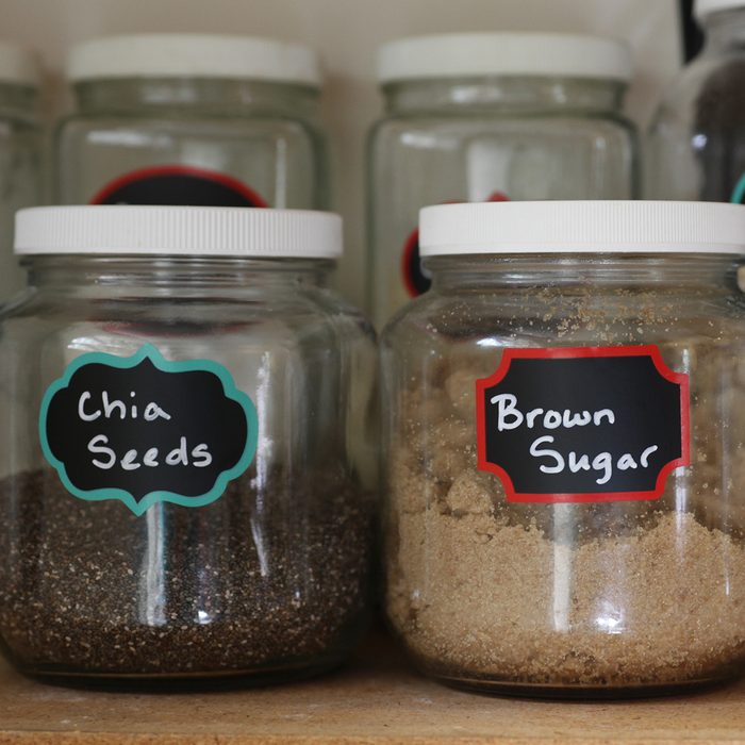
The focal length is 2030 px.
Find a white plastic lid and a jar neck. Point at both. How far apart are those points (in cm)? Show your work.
White plastic lid: pixel (178, 230), depth ~ 70.6 cm
Jar neck: pixel (583, 270), depth ~ 70.3 cm
Offset in the image plane ~ 14.1 cm
Depth offset = 70.6 - 70.3 = 0.3 cm
Total distance = sqrt(offset in the image plane**2 + depth offset**2) = sqrt(14.1**2 + 0.3**2) = 14.1 cm
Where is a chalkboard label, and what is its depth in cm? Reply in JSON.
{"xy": [146, 430], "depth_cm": 70.3}
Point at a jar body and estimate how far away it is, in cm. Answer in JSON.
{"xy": [193, 145], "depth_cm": 83.9}
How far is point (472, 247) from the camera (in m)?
0.70
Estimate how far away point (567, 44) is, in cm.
83.3
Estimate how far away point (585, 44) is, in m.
0.83
